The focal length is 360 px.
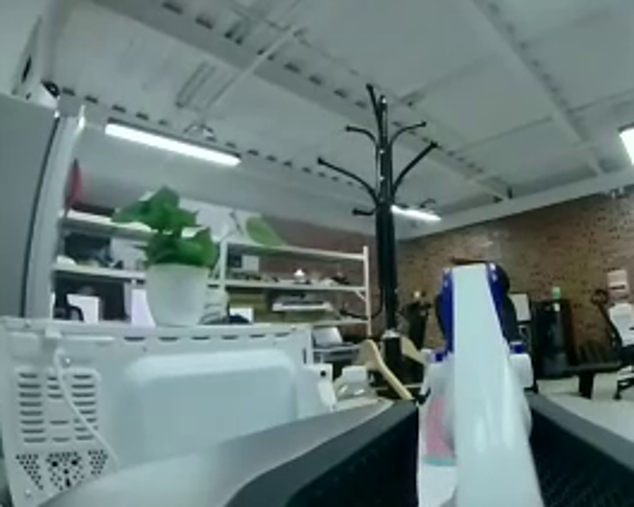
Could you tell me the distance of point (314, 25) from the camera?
85.00 inches

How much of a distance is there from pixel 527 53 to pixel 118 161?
13.829ft

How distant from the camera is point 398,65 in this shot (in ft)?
8.037

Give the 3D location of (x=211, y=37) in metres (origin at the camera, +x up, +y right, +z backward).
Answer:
(1.423, -0.797, -2.303)

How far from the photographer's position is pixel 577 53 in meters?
1.901

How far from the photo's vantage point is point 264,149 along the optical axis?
12.983ft

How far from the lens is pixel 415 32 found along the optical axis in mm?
2078

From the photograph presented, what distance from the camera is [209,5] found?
6.839ft

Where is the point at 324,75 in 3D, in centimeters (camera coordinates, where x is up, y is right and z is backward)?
(137.9, -0.5, -267.4)

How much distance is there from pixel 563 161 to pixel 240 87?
365.0cm

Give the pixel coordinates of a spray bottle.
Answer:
(489,484)

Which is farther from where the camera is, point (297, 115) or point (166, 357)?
point (297, 115)

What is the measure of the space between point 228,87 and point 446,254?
11.855ft

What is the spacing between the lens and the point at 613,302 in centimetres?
330.1

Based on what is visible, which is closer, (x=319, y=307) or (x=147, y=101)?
(x=147, y=101)

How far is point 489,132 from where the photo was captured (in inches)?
126.58

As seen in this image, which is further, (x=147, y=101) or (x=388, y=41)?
(x=147, y=101)

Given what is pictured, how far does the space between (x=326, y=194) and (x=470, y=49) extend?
2615 mm
